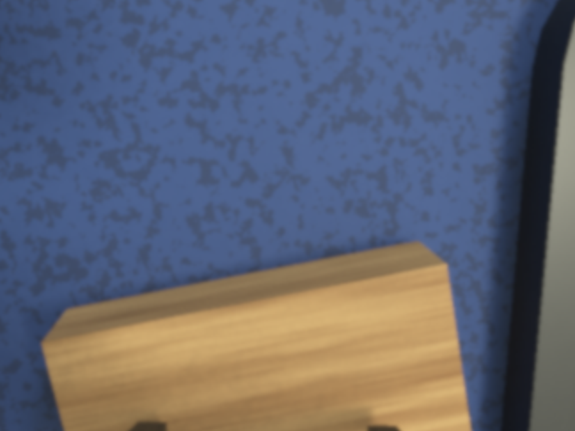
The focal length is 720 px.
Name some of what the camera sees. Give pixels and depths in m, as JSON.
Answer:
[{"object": "block", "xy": [267, 375], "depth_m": 0.127}]

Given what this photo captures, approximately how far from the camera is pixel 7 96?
13.4 centimetres

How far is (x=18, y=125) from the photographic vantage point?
0.444 ft

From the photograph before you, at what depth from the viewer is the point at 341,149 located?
0.140m

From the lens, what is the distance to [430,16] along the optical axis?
0.137 m

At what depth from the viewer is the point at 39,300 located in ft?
0.464

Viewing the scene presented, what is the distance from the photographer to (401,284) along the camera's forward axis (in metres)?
0.126

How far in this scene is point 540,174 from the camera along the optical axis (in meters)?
0.135

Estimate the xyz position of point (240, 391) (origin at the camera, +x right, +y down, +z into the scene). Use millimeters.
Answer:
(-8, 31, 127)

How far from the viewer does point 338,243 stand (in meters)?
0.144
